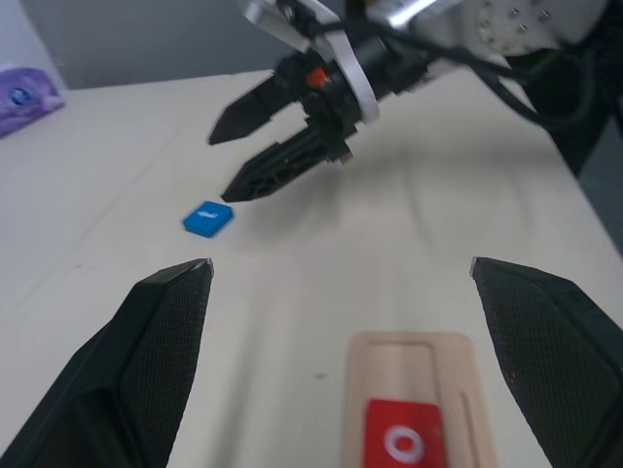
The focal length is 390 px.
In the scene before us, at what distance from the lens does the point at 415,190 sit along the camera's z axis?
33.3cm

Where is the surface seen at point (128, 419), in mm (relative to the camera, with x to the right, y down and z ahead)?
(-29, 29, 61)

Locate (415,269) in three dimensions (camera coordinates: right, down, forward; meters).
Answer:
(0.070, 0.023, 0.262)

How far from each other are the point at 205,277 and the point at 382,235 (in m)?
0.209

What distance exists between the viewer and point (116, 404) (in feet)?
0.193

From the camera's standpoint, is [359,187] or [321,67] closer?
[321,67]

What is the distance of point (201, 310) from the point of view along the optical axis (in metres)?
0.096

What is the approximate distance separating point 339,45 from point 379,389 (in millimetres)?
192

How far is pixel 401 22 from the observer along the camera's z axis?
23.6 centimetres

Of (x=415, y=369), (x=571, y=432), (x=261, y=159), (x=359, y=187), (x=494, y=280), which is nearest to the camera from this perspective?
(x=571, y=432)

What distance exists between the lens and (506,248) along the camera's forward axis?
0.872 ft

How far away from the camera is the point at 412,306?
0.238 m

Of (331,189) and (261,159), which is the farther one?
(331,189)

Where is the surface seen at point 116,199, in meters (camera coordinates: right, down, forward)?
(-0.202, -0.038, 0.395)

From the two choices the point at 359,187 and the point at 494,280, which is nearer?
the point at 494,280

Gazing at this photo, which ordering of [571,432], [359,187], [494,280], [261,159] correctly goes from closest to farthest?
[571,432], [494,280], [261,159], [359,187]

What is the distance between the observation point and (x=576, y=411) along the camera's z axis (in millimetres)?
65

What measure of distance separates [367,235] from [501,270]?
0.674 ft

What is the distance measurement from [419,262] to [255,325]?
118 millimetres

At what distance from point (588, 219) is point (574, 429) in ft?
0.875

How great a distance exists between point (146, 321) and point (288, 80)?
8.24 inches

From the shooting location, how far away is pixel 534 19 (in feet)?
0.781

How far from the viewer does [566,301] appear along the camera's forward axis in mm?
71
